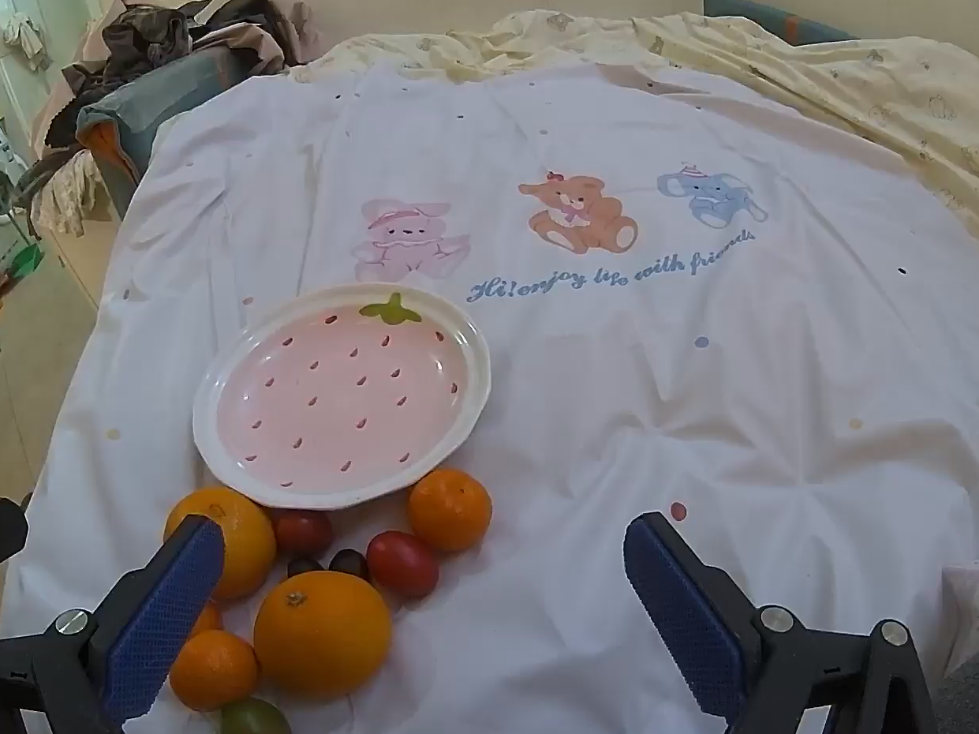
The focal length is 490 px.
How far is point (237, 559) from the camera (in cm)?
21.7
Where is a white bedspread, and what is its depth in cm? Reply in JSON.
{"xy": [801, 358], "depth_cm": 26.8}
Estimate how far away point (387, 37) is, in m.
0.907
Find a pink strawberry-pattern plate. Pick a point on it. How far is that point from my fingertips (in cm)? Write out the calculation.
Where the fingertips would meet: pixel (430, 514), depth ≈ 12.9 cm
Pink strawberry-pattern plate: pixel (332, 405), depth ≈ 32.7 cm
Forward = object depth − fingertip depth = 32.7 − 12.9 = 19.8 cm
Right of the fingertips ≈ -6.5 cm
Down from the fingertips ≈ -1.9 cm
Straight-line distance = √(forward² + right² + down²) = √(19.8² + (-6.5)² + (-1.9)²) = 20.9 cm
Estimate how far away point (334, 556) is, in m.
0.242
